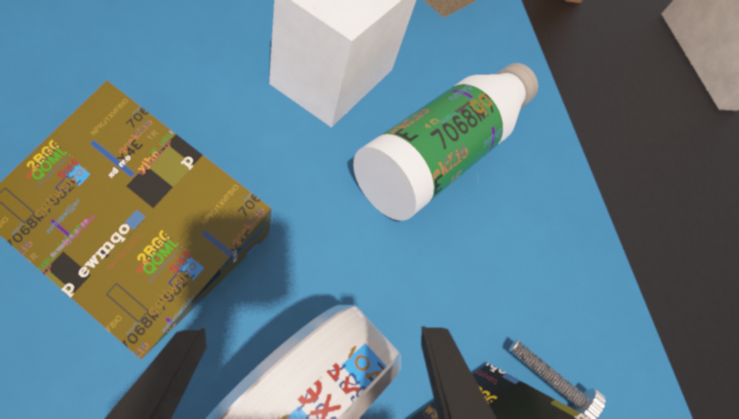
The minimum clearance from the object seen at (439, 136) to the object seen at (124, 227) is 2.4 inches.
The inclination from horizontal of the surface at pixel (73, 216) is 19°.
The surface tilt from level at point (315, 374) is 3°.
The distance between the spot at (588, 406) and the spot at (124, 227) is 9.9 inches.
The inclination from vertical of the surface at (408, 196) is 0°.
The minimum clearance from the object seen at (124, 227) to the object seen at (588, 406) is 5.7 inches.
